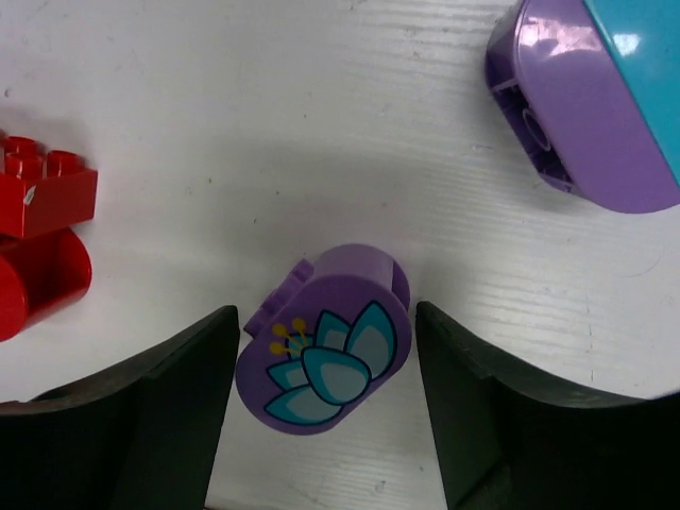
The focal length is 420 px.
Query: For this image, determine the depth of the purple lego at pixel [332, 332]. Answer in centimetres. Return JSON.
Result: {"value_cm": 12.3}
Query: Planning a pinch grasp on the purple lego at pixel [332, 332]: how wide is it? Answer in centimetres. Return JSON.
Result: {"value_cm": 4.4}
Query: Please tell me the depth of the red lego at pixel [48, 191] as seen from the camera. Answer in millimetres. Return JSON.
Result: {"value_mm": 132}
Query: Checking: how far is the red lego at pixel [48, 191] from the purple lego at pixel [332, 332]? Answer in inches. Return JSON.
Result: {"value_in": 4.0}
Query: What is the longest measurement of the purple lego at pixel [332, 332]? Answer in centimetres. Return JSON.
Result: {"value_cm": 6.8}
